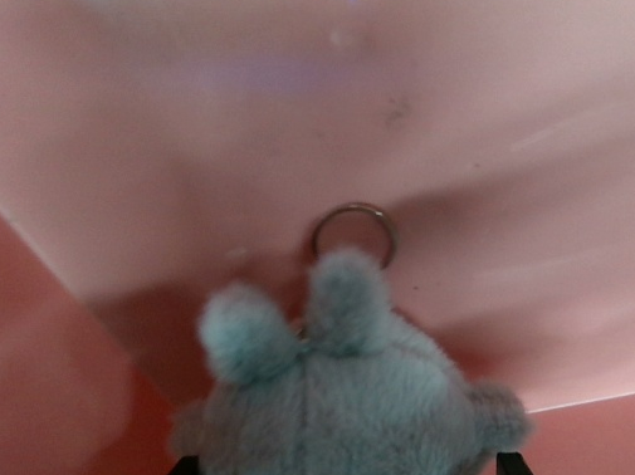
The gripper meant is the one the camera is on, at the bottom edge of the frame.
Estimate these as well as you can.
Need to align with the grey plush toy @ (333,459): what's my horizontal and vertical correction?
left by 0.2 cm; up by 2.3 cm
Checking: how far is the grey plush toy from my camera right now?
11.6 cm
